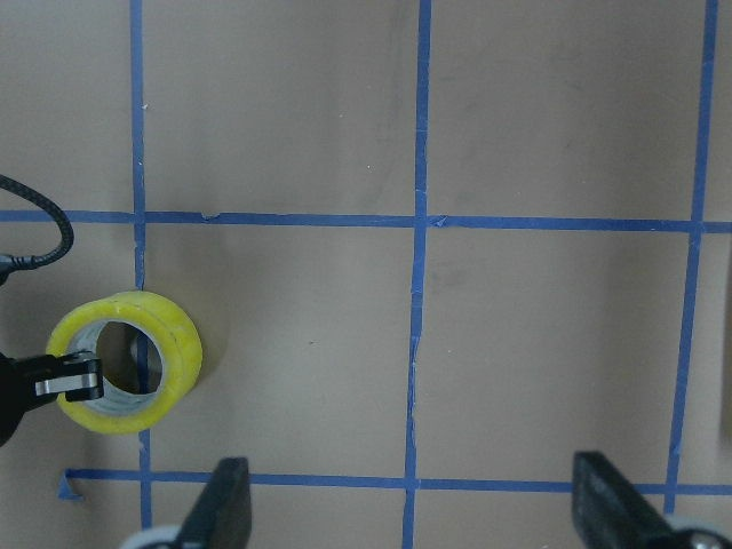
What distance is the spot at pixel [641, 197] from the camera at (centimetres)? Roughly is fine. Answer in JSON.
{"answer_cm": 46}
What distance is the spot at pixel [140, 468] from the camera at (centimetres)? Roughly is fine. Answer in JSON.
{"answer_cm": 50}
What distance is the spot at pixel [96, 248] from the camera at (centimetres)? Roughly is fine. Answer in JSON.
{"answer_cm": 47}
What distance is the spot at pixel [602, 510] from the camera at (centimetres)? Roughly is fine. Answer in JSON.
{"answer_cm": 13}
